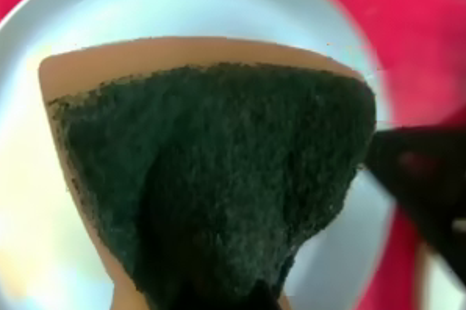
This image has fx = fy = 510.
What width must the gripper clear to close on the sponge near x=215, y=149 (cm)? About 5.1 centimeters
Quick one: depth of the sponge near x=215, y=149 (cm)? About 8.5 centimeters
